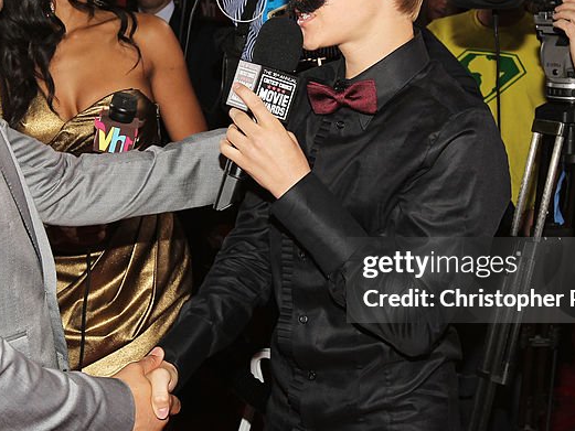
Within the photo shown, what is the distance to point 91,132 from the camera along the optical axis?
2692mm

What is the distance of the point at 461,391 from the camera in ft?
9.48

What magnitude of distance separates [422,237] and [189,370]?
19.8 inches

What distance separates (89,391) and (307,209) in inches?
18.1

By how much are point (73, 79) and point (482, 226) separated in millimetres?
1513

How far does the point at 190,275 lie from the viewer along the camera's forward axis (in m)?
3.02

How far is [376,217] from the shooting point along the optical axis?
169cm

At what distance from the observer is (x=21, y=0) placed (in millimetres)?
2740

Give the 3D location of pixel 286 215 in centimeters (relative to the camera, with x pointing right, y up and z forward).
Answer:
(0, 0, 160)

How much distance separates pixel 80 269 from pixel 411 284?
1.43 metres

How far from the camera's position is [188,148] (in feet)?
6.84

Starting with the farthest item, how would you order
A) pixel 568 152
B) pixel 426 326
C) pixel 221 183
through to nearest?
pixel 568 152, pixel 221 183, pixel 426 326

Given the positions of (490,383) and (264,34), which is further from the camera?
(490,383)

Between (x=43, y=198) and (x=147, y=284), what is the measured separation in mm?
842

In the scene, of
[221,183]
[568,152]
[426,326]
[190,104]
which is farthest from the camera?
[190,104]

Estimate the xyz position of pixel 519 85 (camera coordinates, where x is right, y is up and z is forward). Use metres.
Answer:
(0.83, 0.47, 3.42)

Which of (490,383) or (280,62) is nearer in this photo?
(280,62)

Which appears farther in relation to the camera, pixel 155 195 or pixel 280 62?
pixel 155 195

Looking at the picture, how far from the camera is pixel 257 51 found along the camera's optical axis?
1.70 meters

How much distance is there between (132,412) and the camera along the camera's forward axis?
1.57 metres

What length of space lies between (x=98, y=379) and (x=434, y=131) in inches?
27.7

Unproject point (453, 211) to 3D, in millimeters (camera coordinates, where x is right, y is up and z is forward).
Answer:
(277, 8, 1611)

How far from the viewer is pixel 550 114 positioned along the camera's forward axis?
2.47 m
